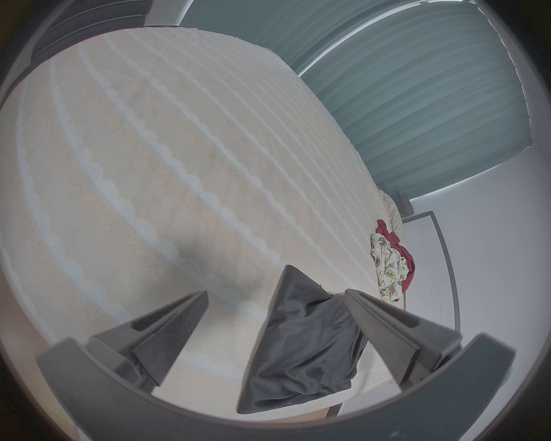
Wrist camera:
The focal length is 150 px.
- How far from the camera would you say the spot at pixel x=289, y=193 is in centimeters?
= 27.9
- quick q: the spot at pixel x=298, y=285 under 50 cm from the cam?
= Yes.
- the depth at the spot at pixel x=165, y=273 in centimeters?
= 11.8
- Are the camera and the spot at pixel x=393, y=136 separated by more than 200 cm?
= No.
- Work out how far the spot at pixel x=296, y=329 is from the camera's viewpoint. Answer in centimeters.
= 15.9
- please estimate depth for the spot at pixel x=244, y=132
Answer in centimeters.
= 25.0
